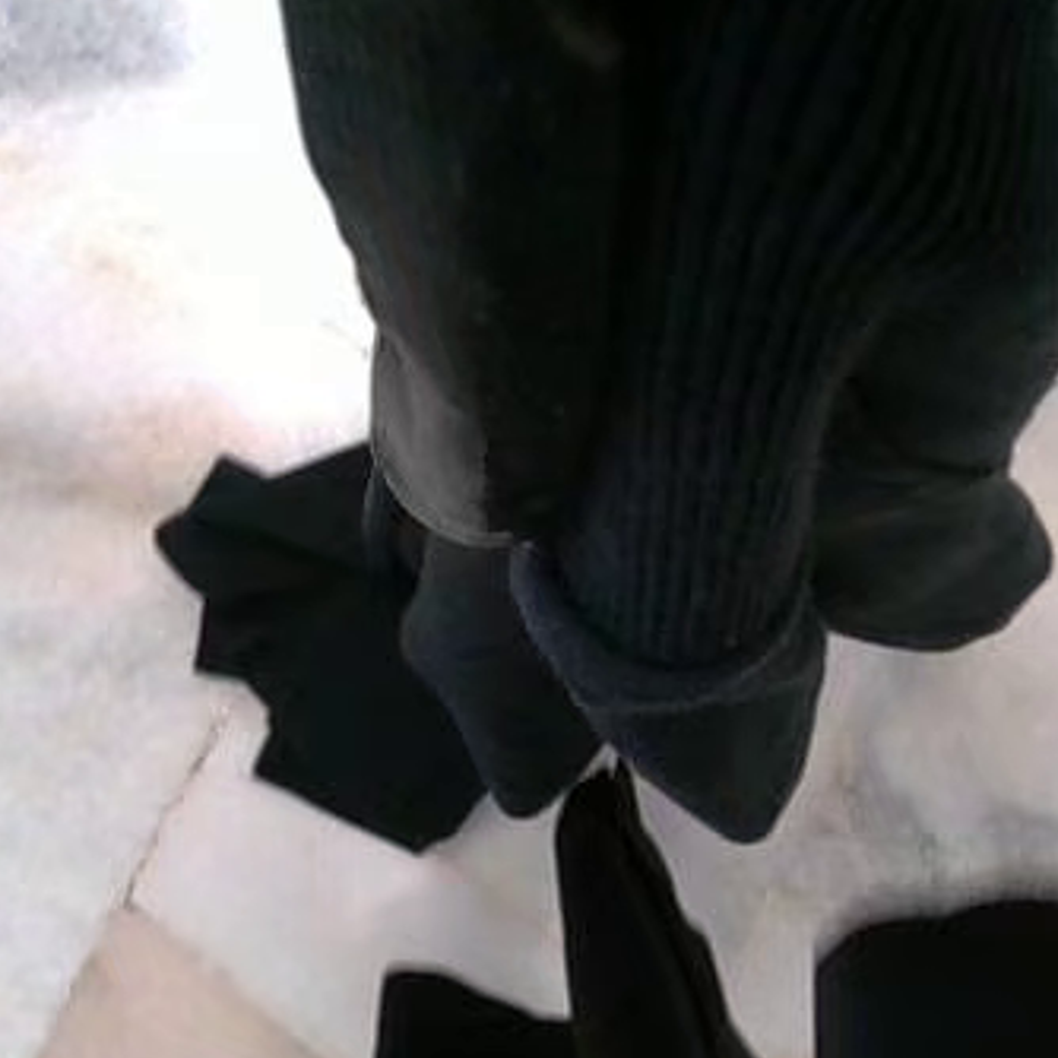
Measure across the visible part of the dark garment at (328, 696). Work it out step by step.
Actual size ≈ 17.3 cm
Edge pixels: (252, 474), (375, 830)
Size in pixels = √((375 - 252)² + (830 - 474)²) = 377 px
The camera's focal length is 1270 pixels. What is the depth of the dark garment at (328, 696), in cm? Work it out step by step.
Depth = focal length × actual size / size in pixels = 1270 × 17.3 / 377 = 58.3 cm
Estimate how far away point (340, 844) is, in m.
0.588
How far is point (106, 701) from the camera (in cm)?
58.7
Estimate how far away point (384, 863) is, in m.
0.588
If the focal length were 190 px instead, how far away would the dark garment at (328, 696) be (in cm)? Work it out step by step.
Depth = focal length × actual size / size in pixels = 190 × 17.3 / 377 = 8.7 cm
